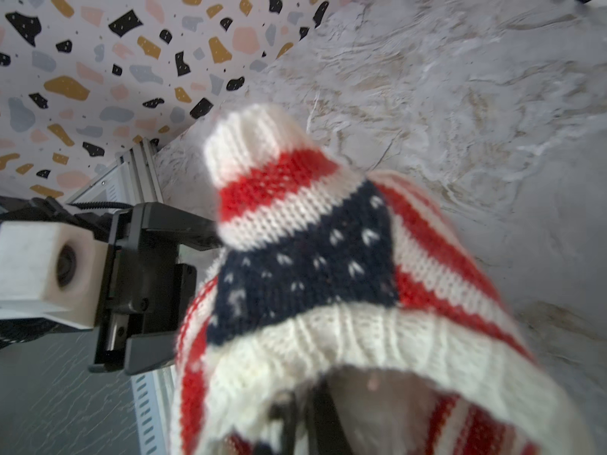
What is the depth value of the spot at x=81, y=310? approx. 14.8 cm
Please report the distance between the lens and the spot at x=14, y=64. approx. 42.2 cm
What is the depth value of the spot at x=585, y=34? approx. 35.5 cm
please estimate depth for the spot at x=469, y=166 approx. 34.1 cm
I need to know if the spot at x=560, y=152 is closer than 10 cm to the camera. no
